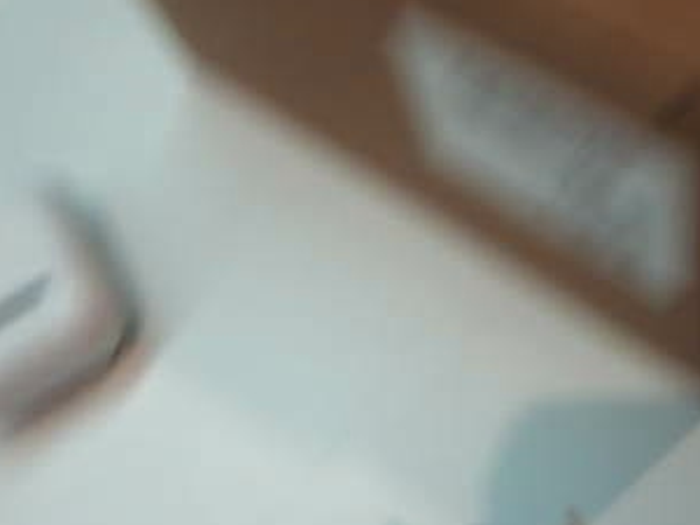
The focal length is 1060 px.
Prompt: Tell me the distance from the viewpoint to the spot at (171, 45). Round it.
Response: 11 inches

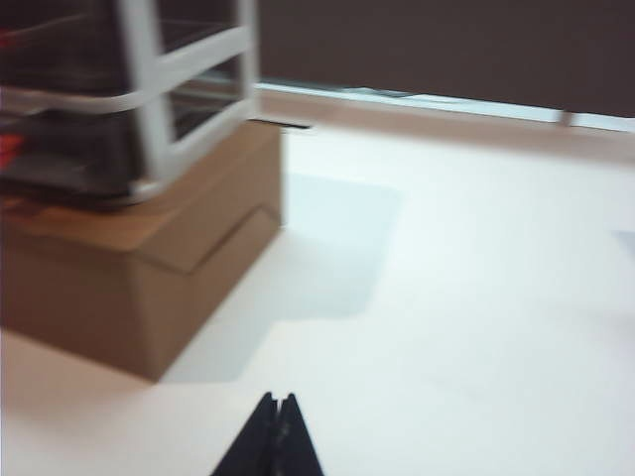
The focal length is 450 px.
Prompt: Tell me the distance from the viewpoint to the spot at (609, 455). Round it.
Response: 9 inches

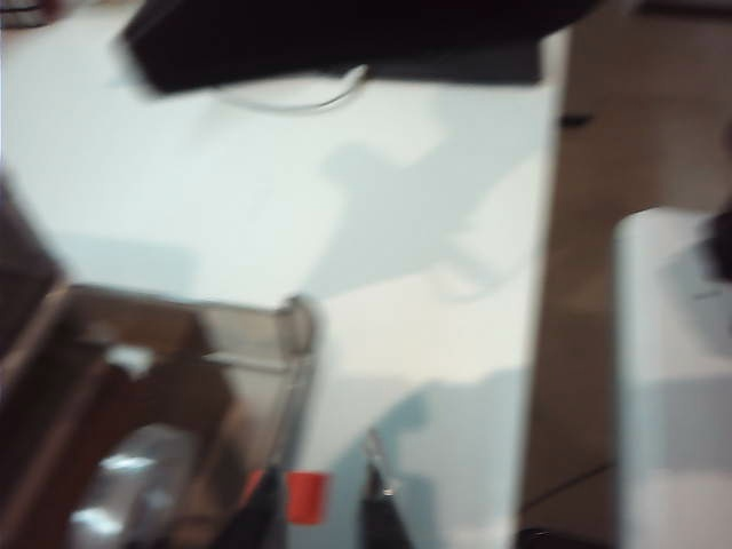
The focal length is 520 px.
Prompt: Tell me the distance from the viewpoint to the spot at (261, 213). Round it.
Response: 16 inches

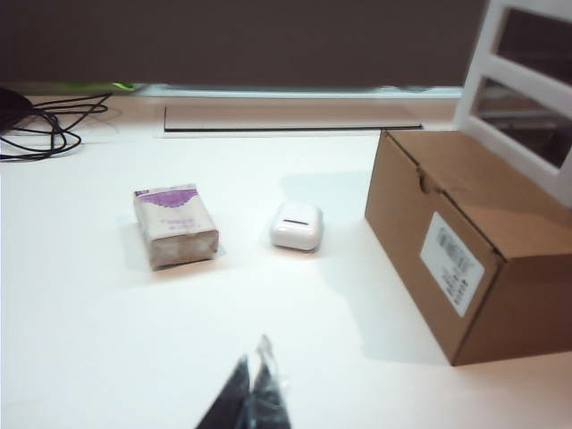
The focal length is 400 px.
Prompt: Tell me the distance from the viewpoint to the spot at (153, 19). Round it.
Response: 23 inches

